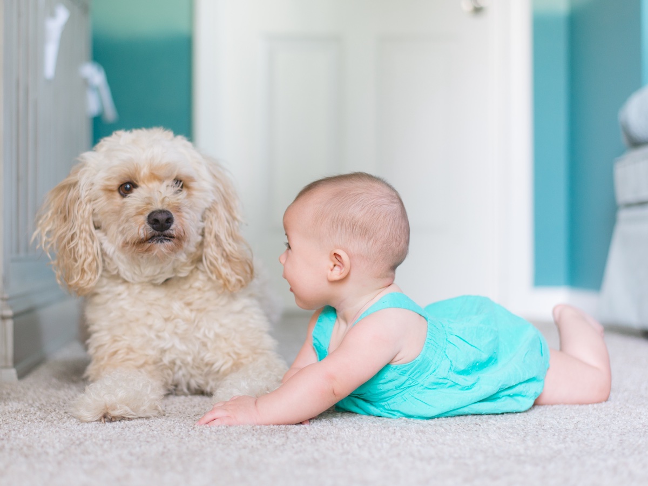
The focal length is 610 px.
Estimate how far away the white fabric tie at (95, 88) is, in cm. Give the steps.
Endpoints: (89, 61), (108, 123)
True span ≈ 32.8 cm
Span in pixels = √((108 − 89)² + (123 − 61)²) = 65 px
Distance = focal length × true span ÷ span in pixels = 610 × 32.8 ÷ 65 = 307.8 cm
